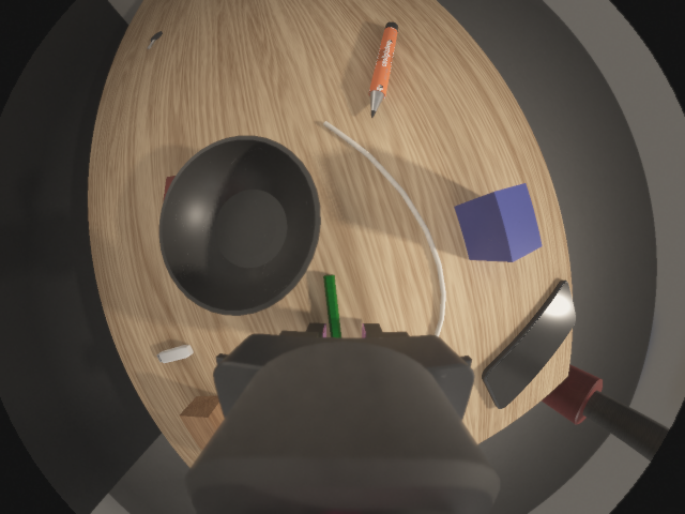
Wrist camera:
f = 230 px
> how far away is the bowl at x=240, y=225 from the camera in this shot
Reply in plain English.
Its depth is about 15.2cm.
> How far away from the viewer does the marker at x=382, y=66 sit? Reply in plain English.
Close to 14.5cm.
> So how far away from us is the phone at x=531, y=348 in this picture? Reply in plain English.
16.1cm or so.
> Distance of the block at x=500, y=225 from the lens? Reply in plain English.
About 11.6cm.
